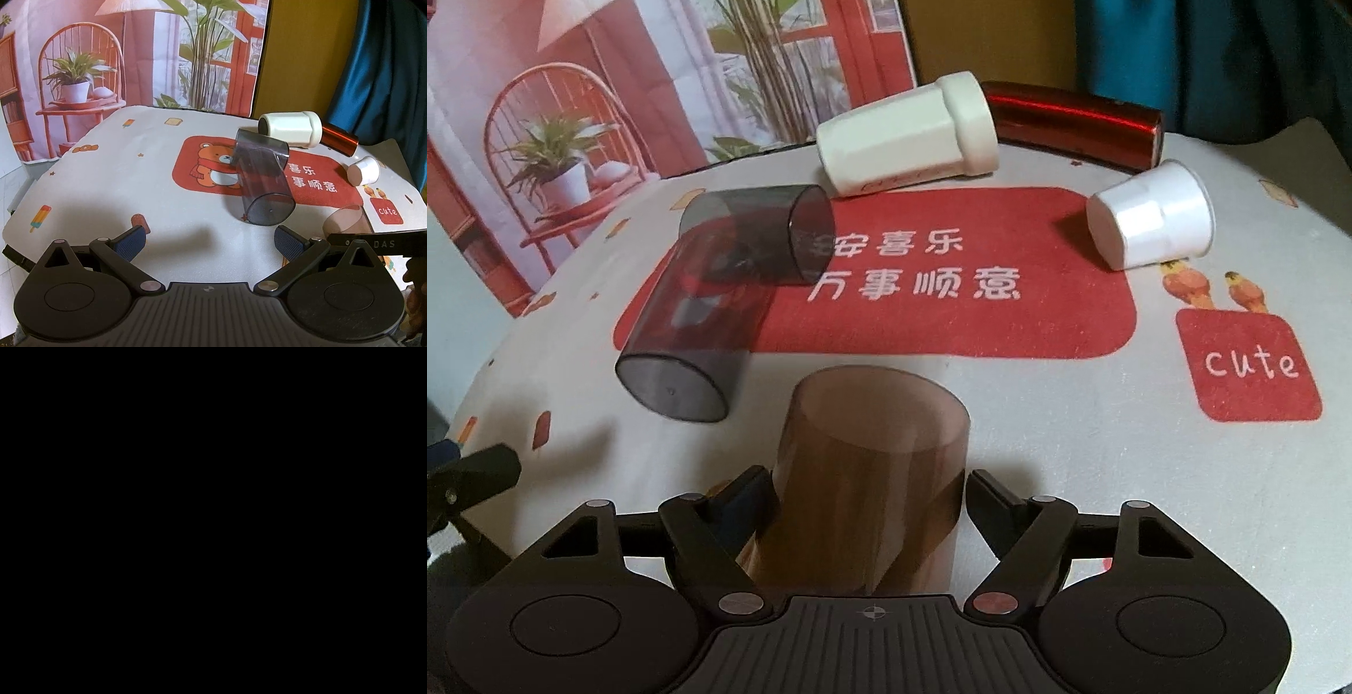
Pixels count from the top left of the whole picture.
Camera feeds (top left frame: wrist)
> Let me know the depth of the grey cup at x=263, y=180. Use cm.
Its depth is about 23.6 cm.
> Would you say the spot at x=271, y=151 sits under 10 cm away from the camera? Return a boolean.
false
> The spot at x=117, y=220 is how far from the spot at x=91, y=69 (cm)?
That's roughly 63.6 cm.
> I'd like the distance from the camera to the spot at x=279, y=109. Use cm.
The spot at x=279, y=109 sits about 65.5 cm away.
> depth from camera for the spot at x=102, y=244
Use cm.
Looks like 8.6 cm.
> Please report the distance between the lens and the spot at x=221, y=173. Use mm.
Its depth is about 331 mm.
